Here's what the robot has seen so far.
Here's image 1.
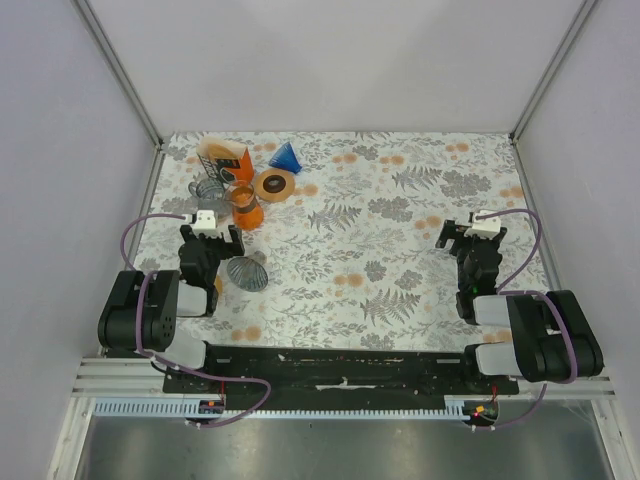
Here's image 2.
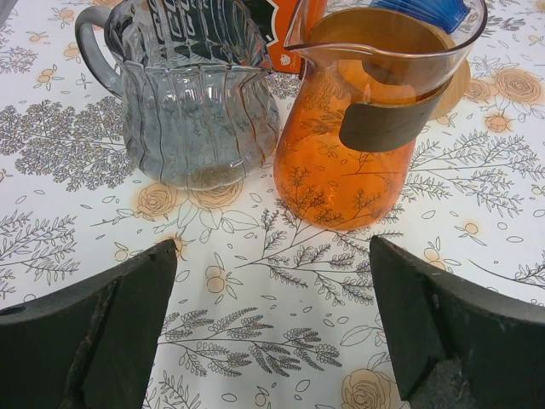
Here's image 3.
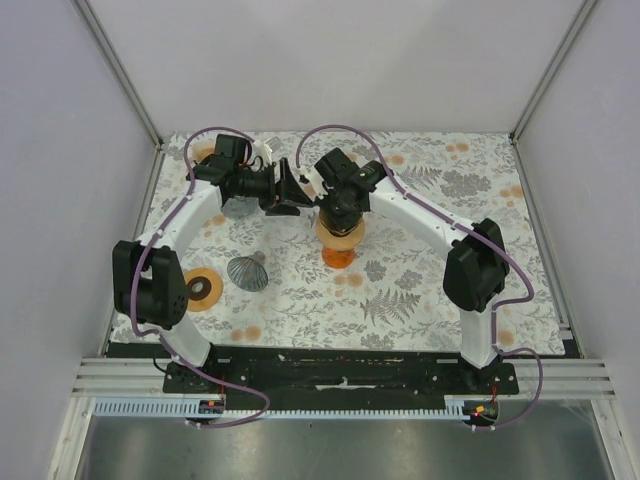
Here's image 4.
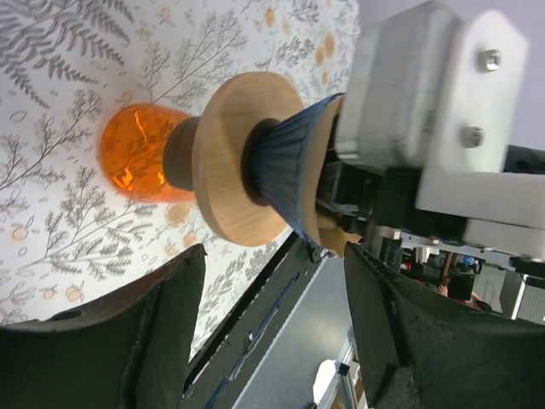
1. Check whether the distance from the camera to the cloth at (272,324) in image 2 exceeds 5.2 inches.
Yes.
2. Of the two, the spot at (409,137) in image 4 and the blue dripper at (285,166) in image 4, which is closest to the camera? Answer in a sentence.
That's the spot at (409,137) in image 4.
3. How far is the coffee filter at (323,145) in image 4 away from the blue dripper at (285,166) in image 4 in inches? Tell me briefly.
Roughly 1.0 inches.
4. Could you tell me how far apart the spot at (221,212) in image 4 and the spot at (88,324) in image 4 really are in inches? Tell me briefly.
Roughly 5.6 inches in a straight line.
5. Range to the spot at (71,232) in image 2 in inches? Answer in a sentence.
The camera is 8.5 inches from the spot at (71,232) in image 2.
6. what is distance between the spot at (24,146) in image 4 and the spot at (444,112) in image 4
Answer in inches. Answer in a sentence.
My estimate is 10.5 inches.
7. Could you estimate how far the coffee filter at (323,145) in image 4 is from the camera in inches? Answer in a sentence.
It's about 6.5 inches away.
